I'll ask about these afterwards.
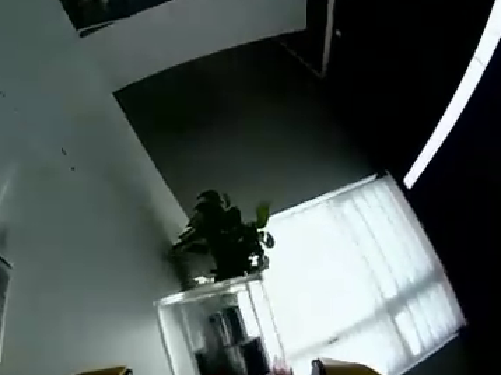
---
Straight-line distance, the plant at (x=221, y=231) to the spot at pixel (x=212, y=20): 2.43 m.
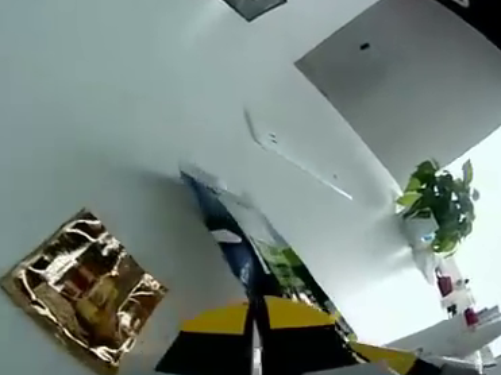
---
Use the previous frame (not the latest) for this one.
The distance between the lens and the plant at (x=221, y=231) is 0.94 m.
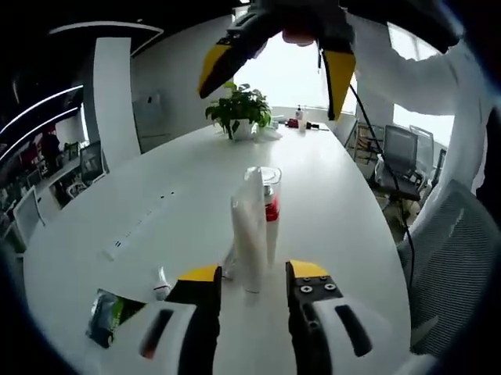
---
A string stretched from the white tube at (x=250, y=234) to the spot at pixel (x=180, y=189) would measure 0.41 m.
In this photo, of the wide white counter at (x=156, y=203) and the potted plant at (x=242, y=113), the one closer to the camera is the wide white counter.
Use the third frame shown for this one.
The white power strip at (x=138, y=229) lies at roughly 0.31 m from the camera.
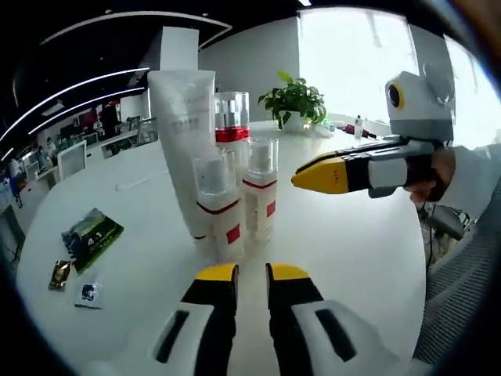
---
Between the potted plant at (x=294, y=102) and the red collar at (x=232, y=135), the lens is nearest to the red collar.
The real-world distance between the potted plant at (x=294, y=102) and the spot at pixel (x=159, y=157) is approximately 0.69 m.
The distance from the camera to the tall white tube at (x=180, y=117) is 0.11 m.
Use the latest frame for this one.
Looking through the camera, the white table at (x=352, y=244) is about 0.18 m away.
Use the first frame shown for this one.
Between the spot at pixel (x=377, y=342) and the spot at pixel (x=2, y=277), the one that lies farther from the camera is the spot at pixel (x=377, y=342).
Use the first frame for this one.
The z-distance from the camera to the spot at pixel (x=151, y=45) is 2.51 m.
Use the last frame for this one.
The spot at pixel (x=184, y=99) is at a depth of 0.10 m.
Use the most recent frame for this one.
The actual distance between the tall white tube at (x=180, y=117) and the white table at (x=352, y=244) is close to 0.23 m.
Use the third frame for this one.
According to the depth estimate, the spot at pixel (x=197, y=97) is 2.29 m from the camera.
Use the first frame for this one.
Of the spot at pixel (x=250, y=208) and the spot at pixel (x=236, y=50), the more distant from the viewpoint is the spot at pixel (x=236, y=50).
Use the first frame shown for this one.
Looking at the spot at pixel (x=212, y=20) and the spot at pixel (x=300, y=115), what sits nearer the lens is the spot at pixel (x=212, y=20).
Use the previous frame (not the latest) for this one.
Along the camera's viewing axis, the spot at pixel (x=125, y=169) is 0.66 m out.
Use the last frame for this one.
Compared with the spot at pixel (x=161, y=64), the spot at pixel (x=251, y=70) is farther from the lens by 0.57 m.
